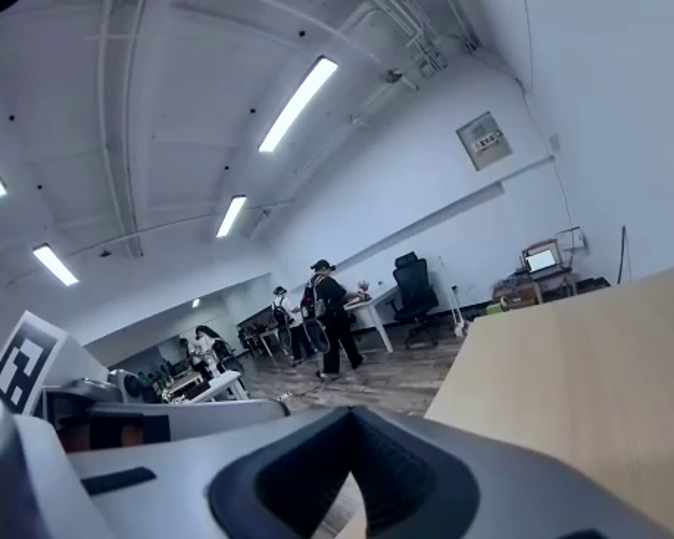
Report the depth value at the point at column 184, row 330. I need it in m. 4.96 metres.
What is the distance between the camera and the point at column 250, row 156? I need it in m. 2.84 metres.
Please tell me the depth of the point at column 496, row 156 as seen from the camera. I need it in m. 2.10 metres.
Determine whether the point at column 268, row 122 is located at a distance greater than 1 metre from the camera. Yep.
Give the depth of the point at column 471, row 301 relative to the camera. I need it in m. 2.78 metres.
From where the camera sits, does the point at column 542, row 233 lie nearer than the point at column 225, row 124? Yep.
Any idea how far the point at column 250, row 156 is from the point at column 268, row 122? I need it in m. 0.56 metres.
